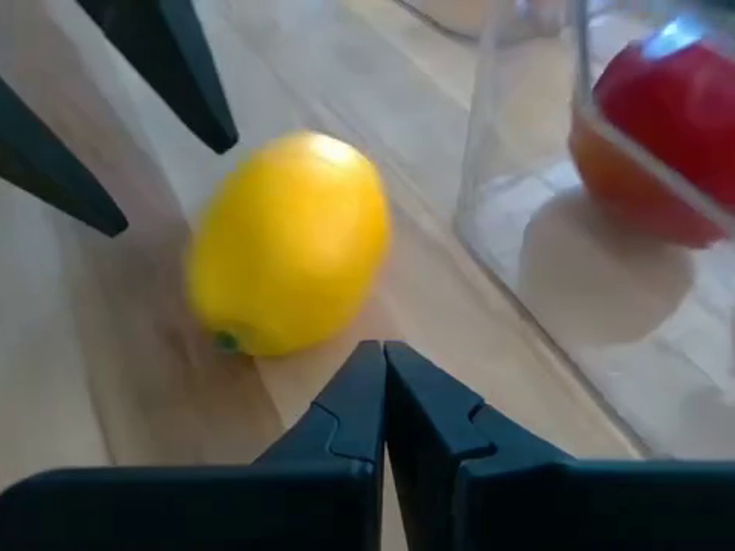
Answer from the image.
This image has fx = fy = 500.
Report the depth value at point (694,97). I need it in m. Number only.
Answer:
0.143
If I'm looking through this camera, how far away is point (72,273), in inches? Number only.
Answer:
6.2
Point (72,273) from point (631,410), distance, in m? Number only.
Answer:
0.178
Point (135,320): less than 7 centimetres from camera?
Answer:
no
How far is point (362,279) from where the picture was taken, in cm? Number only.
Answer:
12.9
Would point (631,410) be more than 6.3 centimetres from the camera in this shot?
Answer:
yes
